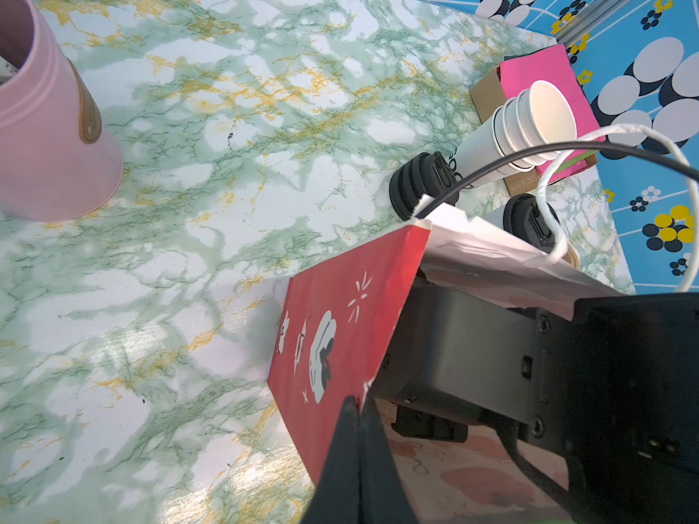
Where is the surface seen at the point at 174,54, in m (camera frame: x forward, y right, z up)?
(0.327, -0.201, 0.222)

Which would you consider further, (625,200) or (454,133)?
(625,200)

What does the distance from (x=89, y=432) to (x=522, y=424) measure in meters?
0.330

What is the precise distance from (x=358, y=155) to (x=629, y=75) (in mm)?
698

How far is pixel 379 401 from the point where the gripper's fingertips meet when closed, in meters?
0.152

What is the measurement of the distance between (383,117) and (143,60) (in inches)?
11.93

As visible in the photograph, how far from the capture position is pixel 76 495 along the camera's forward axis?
0.256m

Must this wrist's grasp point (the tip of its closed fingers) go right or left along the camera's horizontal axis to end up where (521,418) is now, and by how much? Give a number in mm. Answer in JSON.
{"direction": "right", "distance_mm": 63}

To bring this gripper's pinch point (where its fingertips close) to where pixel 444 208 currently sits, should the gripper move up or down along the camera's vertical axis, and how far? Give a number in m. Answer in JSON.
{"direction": "up", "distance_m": 0.064}

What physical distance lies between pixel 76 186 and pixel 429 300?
0.291 m

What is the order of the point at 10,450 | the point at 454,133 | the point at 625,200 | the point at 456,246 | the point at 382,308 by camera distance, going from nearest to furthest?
the point at 382,308 → the point at 456,246 → the point at 10,450 → the point at 454,133 → the point at 625,200

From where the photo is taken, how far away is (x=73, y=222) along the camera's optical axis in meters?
0.275

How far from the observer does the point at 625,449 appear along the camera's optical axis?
112 millimetres

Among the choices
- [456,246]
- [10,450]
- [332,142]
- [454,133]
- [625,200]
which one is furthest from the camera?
[625,200]

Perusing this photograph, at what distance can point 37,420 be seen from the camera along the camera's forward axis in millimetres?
252

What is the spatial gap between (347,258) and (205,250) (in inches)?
8.93

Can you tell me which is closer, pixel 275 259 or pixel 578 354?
pixel 578 354

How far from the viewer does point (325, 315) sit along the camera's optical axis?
0.154 m

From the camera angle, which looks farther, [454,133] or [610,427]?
[454,133]

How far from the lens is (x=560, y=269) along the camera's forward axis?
13.7cm

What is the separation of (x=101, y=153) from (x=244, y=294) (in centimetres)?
16.9

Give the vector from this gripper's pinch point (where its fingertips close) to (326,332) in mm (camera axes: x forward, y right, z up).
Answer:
(47, -12, 14)

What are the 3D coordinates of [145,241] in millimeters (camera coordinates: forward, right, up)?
(295, -201, 20)

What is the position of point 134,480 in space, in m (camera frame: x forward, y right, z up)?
(0.271, -0.185, -0.175)

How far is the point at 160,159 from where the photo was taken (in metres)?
0.309

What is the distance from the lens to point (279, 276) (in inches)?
13.44

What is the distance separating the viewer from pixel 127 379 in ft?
0.909
